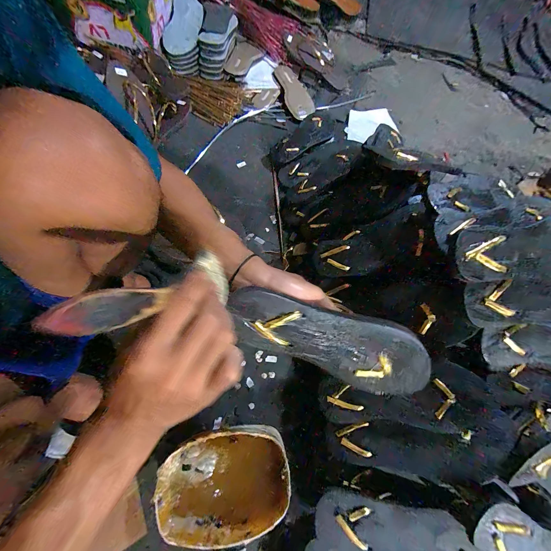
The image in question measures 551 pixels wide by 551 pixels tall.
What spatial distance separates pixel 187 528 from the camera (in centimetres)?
35.9

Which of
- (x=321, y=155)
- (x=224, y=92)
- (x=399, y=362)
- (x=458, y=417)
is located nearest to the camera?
(x=399, y=362)

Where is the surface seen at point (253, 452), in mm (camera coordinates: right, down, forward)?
(-35, 284, 405)

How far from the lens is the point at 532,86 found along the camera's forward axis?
36.01 inches

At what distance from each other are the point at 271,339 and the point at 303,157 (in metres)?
0.553

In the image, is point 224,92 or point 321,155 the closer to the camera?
point 321,155

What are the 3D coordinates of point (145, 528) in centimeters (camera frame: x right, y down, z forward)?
(-21.2, 41.4, 41.4)

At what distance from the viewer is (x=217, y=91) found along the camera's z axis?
736 millimetres

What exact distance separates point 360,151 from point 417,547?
2.397 feet

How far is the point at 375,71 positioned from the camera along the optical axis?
2.871 ft

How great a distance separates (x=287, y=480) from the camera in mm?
386

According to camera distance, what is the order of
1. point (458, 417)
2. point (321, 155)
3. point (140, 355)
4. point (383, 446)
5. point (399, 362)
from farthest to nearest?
point (321, 155), point (383, 446), point (458, 417), point (399, 362), point (140, 355)

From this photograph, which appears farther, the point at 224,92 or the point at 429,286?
the point at 224,92

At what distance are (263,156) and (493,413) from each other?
70.1cm

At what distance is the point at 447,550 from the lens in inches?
12.79

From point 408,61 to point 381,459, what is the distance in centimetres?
120.2

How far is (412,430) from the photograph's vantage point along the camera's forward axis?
363mm

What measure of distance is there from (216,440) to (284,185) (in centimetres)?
57.8

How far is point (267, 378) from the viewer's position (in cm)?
50.3

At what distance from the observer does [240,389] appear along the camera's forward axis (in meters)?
0.500

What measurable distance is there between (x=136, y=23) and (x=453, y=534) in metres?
1.215

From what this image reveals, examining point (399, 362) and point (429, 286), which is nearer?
point (399, 362)

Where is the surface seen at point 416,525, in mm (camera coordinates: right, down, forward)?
(187, 331, 335)
